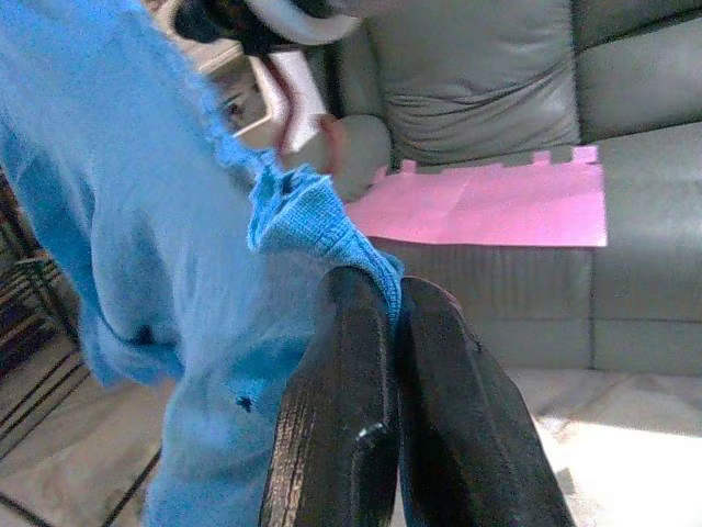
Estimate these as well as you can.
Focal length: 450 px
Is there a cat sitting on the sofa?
No, there is no cat on the sofa.
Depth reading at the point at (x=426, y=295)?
3.2 inches
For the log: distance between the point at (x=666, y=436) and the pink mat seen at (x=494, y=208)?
21.2 inches
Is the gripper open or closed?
Closed, pinching blue fabric
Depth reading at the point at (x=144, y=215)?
7.7 inches
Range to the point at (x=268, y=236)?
4.0 inches
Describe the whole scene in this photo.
A black gripper holds a piece of blue fabric in front of a grey sofa. A flat pink sheet with small tabs along its edge lies on the sofa seat. A dark wire rack stands on the left, and the floor is pale with a bright patch of light at the lower right.
